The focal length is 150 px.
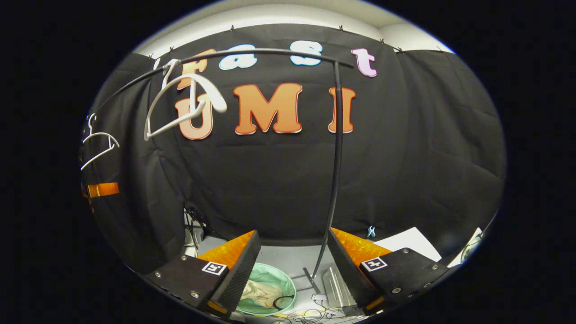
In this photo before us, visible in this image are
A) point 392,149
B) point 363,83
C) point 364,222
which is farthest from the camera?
point 364,222

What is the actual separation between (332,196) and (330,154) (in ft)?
1.50

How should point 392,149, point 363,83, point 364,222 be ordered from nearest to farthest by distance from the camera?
1. point 363,83
2. point 392,149
3. point 364,222

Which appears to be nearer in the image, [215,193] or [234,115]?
[234,115]

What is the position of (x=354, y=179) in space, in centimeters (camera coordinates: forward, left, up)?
(89.4, -44.3, -11.0)

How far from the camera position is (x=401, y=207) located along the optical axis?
38.95 inches

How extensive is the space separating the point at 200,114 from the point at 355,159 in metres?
1.02

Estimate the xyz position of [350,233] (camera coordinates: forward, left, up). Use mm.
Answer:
(1073, -548, -691)

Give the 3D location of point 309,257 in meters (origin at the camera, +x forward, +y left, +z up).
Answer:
(0.992, -0.174, -0.896)

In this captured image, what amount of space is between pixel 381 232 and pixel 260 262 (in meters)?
1.17

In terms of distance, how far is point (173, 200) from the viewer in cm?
82.3

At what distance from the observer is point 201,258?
72 mm

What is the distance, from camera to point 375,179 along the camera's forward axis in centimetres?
90.2

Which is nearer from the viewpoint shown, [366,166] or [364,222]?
[366,166]

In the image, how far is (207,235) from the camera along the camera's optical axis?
109.4 cm

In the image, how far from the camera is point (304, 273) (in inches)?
32.60

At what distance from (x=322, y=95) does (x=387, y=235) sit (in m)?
1.57

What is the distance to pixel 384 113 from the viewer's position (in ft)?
2.50

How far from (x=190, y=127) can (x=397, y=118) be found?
4.627 feet

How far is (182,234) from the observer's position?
0.88 meters

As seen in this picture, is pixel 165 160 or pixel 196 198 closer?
pixel 165 160

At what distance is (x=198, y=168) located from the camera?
82.0 centimetres

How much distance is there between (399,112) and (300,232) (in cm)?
130.9
